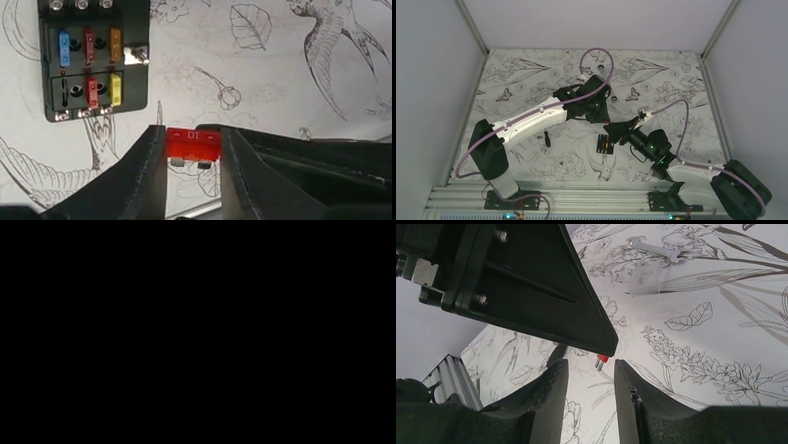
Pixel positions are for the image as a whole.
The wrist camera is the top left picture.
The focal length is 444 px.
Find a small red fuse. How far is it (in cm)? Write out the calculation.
Location: (195, 142)
Edge pixels: (192, 160), (195, 130)
Size in pixels = √((195 - 192)² + (160 - 130)²) = 30 px
Real size ≈ 1.0 cm
Depth = focal length × real size / size in pixels = 444 × 1.0 / 30 = 14.8 cm
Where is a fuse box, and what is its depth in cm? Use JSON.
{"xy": [89, 54], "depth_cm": 26.2}
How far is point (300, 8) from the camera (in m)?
0.355
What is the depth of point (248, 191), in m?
0.089
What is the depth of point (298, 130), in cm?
40.9
